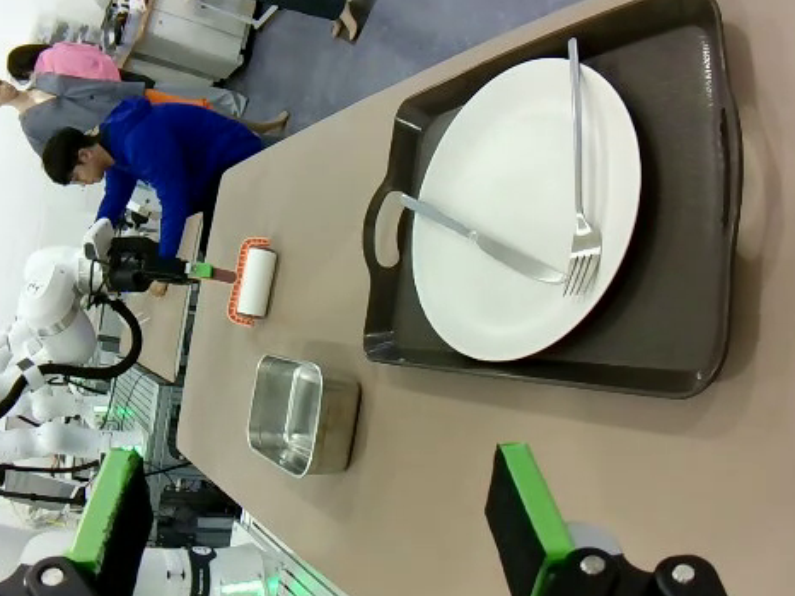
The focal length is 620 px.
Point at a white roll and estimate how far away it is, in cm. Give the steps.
Position in the image: (255, 287)
Edges: (249, 315), (263, 248)
Apparent size = sqrt((263 - 249)^2 + (315 - 248)^2) = 68 px
Real size ≈ 10.5 cm
Distance = focal length * real size / apparent size = 620 * 10.5 / 68 = 95.7 cm
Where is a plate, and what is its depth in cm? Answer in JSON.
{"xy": [497, 175], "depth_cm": 53.4}
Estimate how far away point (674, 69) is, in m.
0.385
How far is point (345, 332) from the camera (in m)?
0.737
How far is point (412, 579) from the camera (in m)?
0.542
